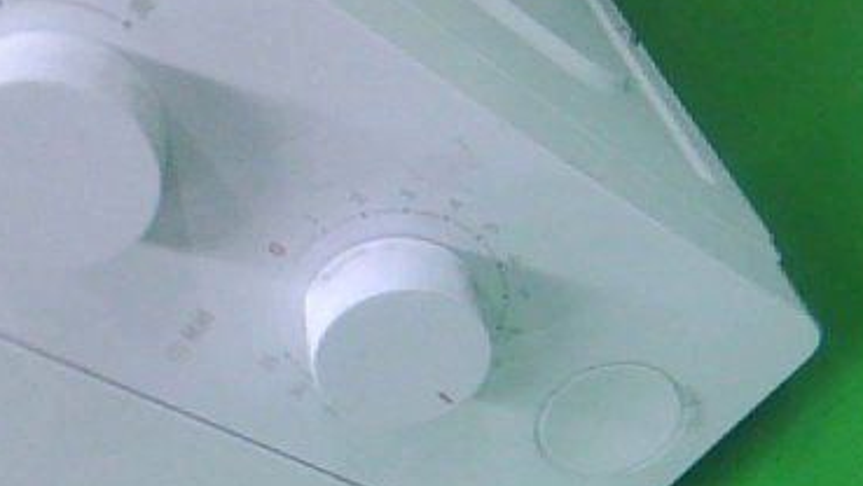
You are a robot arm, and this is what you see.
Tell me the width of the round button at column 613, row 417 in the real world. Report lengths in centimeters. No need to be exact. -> It's about 3 centimeters across.
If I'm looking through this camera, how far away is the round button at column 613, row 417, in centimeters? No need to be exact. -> About 26 centimeters from the camera.
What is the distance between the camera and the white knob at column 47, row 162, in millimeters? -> Roughly 196 millimeters.
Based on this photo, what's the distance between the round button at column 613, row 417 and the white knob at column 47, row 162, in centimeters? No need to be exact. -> I'd say 13 centimeters.
